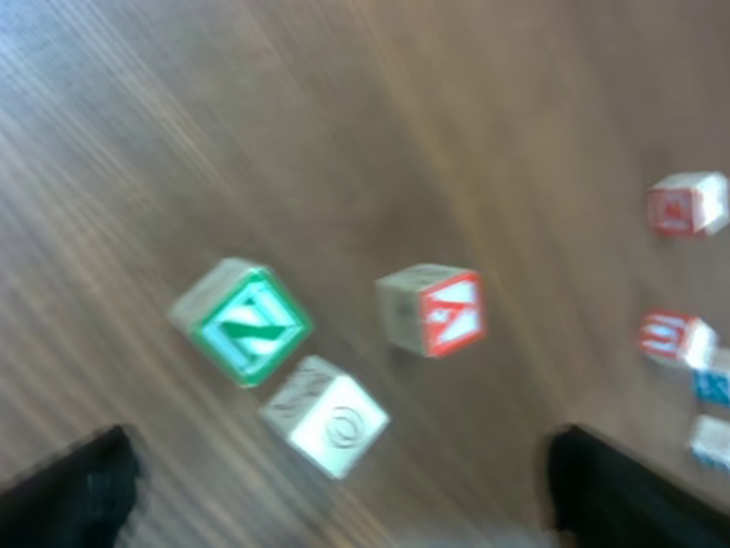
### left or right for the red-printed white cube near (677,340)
right

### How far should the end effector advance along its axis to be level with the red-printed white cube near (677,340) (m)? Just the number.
0.199

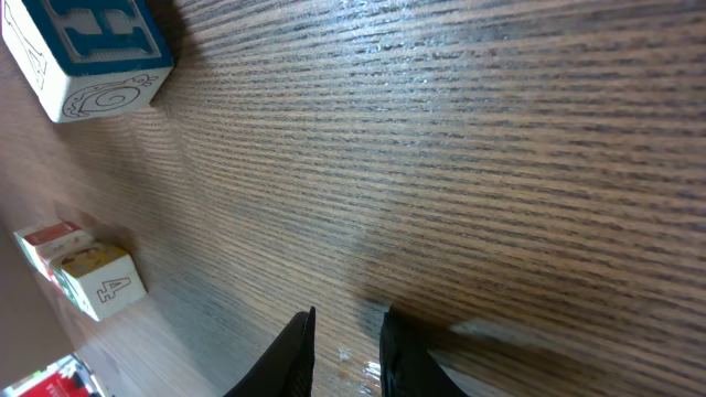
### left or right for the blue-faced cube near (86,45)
left

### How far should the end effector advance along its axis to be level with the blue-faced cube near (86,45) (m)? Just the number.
0.028

